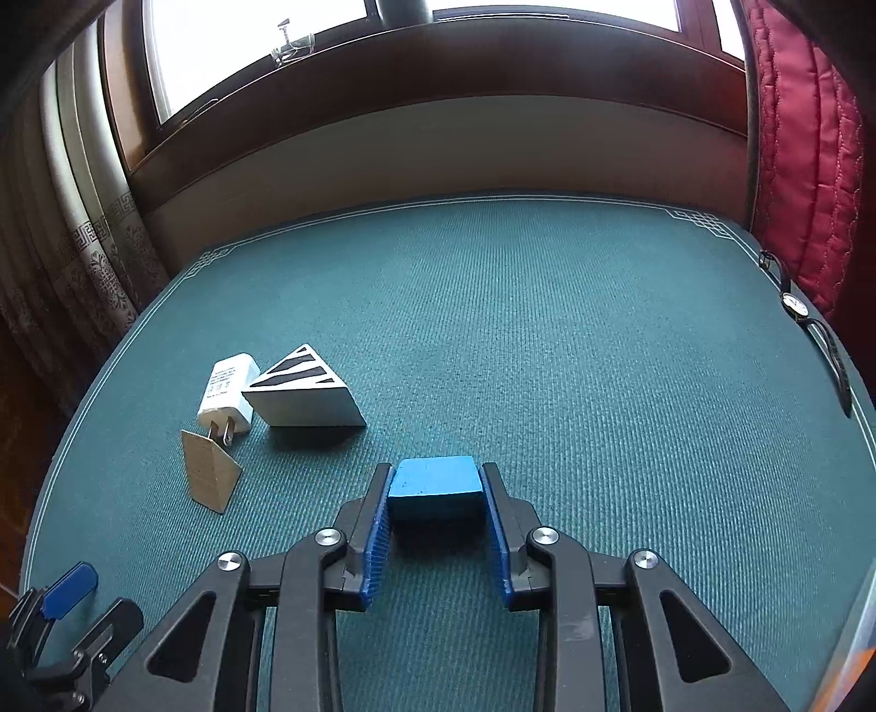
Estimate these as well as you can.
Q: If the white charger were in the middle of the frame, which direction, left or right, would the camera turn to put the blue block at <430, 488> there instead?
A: right
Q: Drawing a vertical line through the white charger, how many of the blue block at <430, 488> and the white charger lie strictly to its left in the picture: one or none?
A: none
